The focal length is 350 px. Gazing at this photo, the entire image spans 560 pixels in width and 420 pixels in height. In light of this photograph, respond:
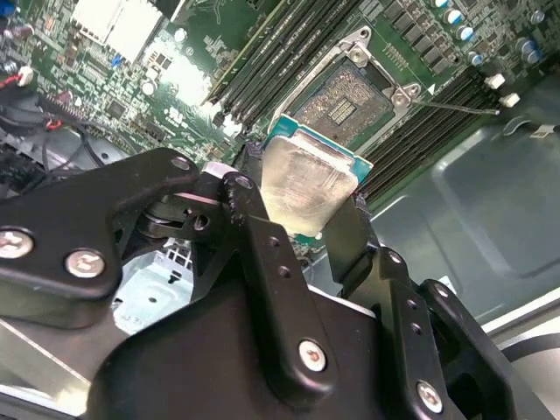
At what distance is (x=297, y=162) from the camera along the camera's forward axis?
14.0 cm

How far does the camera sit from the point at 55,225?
0.209ft

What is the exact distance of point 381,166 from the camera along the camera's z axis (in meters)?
0.29

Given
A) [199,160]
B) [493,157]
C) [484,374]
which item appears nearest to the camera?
[484,374]

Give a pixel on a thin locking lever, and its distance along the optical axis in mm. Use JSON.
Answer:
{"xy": [454, 107], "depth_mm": 258}

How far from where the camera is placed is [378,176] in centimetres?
29.5

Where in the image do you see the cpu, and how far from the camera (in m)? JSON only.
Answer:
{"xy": [306, 189], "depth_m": 0.147}

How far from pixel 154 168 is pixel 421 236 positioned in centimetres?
21.7

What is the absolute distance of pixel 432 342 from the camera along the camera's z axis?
0.08m

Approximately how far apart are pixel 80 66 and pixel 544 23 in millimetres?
319

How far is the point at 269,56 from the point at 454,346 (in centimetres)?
21.0

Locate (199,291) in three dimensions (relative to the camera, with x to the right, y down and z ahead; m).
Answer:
(-0.023, 0.024, 0.100)

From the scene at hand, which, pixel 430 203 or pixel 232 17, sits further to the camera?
pixel 430 203

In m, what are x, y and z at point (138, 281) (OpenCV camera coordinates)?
(-0.104, 0.054, 0.258)

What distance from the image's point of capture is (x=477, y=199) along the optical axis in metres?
0.24

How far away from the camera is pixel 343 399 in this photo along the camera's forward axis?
65mm

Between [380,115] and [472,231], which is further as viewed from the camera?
[380,115]

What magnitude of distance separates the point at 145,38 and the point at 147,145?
3.35 inches

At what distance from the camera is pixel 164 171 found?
97 millimetres
